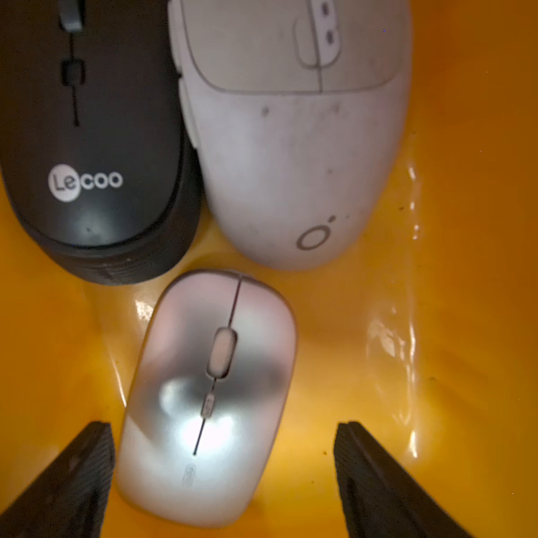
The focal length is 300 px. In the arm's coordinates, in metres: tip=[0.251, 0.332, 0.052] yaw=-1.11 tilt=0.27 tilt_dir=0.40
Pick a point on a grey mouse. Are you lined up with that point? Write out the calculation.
Grey mouse: pixel (206, 398)
Going straight down, the gripper lands at: (231, 398)
Offset right in the image ~ -0.010 m
Offset up in the image ~ 0.000 m
Image right, in the arm's axes = (cos(yaw), sin(yaw)) = (cos(-1.11), sin(-1.11)) = (0.445, -0.896)
Image up, in the arm's axes = (-sin(yaw), cos(yaw)) = (0.896, 0.445)
Move = offset right * image right + offset up * image up = -0.010 * (0.445, -0.896) + 0.000 * (0.896, 0.445) = (-0.004, 0.009) m
Target = tip + move = (0.251, 0.332) + (-0.004, 0.009) = (0.247, 0.341) m
Distance to move = sqrt((-0.004)**2 + 0.009**2) = 0.010 m
Lined up (within 0.02 m)? 0.010 < 0.02, so yes
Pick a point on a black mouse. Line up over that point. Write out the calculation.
Black mouse: pixel (99, 165)
Going straight down, the gripper lands at: (231, 398)
Offset right in the image ~ -0.040 m
Offset up in the image ~ 0.078 m
Image right, in the arm's axes = (cos(yaw), sin(yaw)) = (cos(-1.11), sin(-1.11)) = (0.445, -0.896)
Image up, in the arm's axes = (-sin(yaw), cos(yaw)) = (0.896, 0.445)
Move = offset right * image right + offset up * image up = -0.040 * (0.445, -0.896) + 0.078 * (0.896, 0.445) = (0.052, 0.071) m
Target = tip + move = (0.251, 0.332) + (0.052, 0.071) = (0.303, 0.403) m
Distance to move = sqrt(0.052**2 + 0.071**2) = 0.088 m
Lined up already (within 0.02 m)? 0.088 >= 0.02, so no
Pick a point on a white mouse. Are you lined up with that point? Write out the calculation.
White mouse: pixel (296, 71)
Going straight down, the gripper lands at: (231, 398)
Offset right in the image ~ 0.014 m
Offset up in the image ~ 0.097 m
Image right, in the arm's axes = (cos(yaw), sin(yaw)) = (cos(-1.11), sin(-1.11)) = (0.445, -0.896)
Image up, in the arm's axes = (-sin(yaw), cos(yaw)) = (0.896, 0.445)
Move = offset right * image right + offset up * image up = 0.014 * (0.445, -0.896) + 0.097 * (0.896, 0.445) = (0.093, 0.031) m
Target = tip + move = (0.251, 0.332) + (0.093, 0.031) = (0.344, 0.363) m
Distance to move = sqrt(0.093**2 + 0.031**2) = 0.098 m
Lined up (within 0.02 m)? 0.098 >= 0.02, so no
